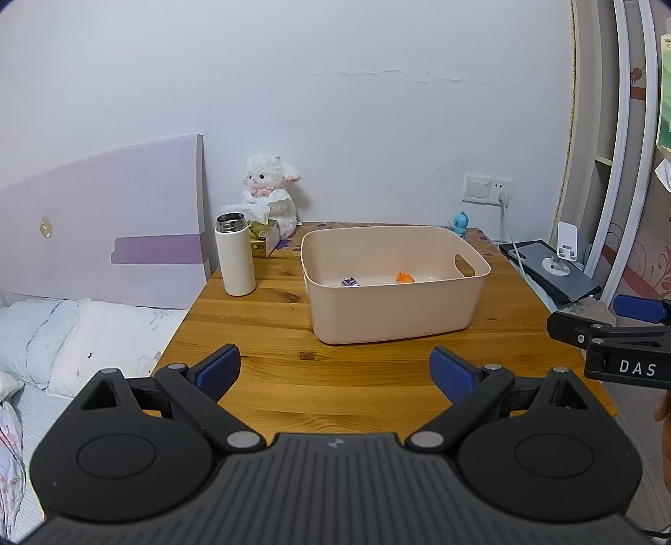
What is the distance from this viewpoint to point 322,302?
42.5 centimetres

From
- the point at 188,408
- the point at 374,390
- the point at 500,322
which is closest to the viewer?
the point at 188,408

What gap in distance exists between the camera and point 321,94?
0.745 m

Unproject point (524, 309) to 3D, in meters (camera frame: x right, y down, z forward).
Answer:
(0.384, 0.075, 0.562)

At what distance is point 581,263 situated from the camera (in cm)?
93.8

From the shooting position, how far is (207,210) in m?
0.896

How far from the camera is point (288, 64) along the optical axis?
0.697m

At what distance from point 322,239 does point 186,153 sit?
520mm

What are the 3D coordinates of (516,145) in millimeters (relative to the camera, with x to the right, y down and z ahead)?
(560, -400, 809)

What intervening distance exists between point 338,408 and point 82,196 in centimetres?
103.0

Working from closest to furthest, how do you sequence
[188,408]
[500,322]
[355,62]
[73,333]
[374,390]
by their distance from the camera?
[188,408]
[374,390]
[500,322]
[355,62]
[73,333]

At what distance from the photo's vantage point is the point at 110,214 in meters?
0.792

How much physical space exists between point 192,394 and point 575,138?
1.180 m

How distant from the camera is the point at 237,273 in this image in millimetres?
551

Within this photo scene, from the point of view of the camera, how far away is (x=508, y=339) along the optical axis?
486mm

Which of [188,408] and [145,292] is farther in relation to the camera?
[145,292]

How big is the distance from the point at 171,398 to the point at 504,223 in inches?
42.38

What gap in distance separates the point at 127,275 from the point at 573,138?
1.559 meters

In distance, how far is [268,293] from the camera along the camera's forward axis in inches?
23.70

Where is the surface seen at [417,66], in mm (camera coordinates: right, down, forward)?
(220, -569, 704)

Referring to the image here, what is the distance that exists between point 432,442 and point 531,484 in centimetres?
2.5

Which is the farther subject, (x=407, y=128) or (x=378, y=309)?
(x=407, y=128)

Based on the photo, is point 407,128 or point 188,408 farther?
point 407,128
